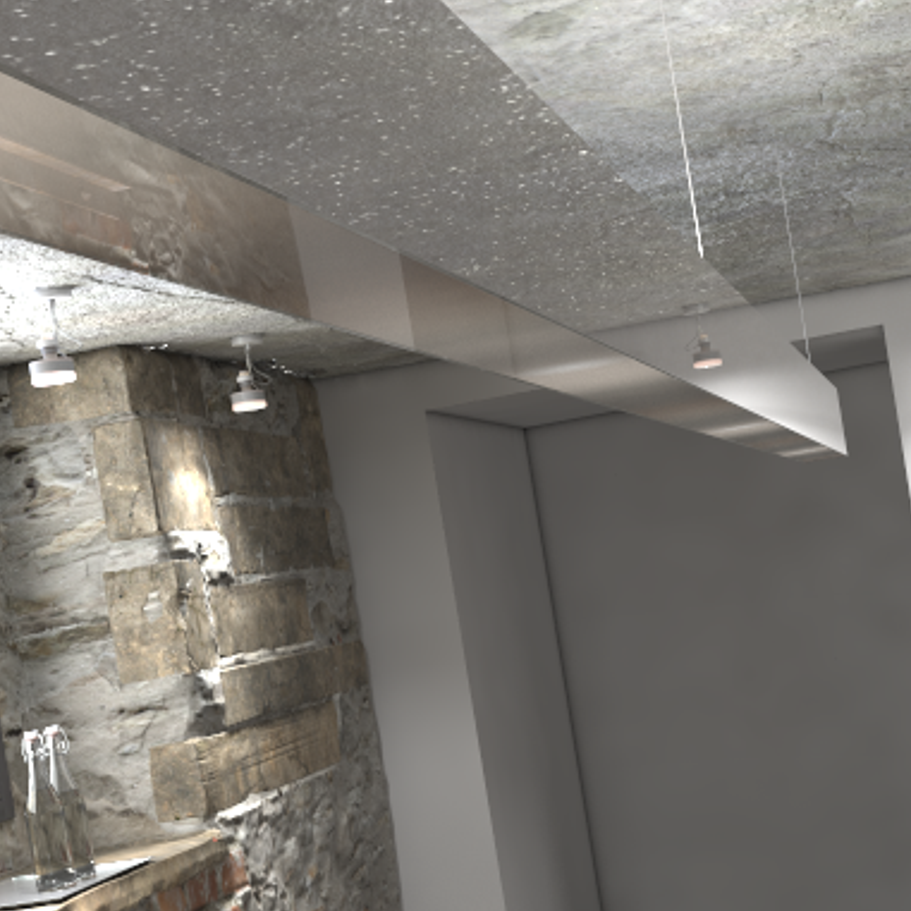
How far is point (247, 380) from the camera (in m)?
4.745
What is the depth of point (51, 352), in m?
3.710
